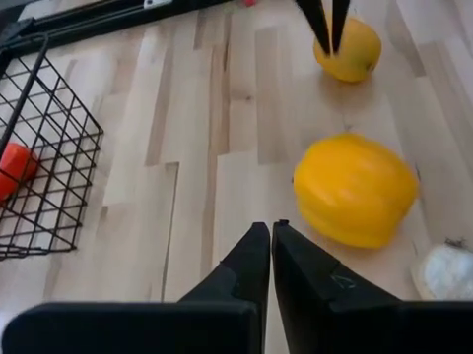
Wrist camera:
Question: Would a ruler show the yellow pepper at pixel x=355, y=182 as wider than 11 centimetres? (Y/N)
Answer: N

